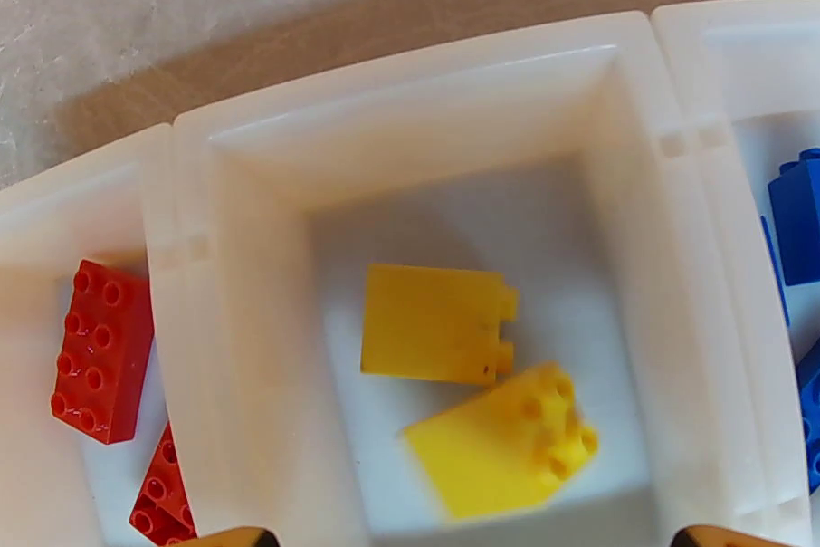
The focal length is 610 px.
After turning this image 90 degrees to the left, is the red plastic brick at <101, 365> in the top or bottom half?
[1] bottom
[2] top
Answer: [1] bottom
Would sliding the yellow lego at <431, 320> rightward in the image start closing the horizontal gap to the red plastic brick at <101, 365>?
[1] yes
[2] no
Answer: [2] no
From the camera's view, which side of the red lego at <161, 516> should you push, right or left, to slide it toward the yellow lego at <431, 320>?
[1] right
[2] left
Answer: [2] left
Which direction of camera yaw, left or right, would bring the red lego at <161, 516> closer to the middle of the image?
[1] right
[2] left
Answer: [2] left
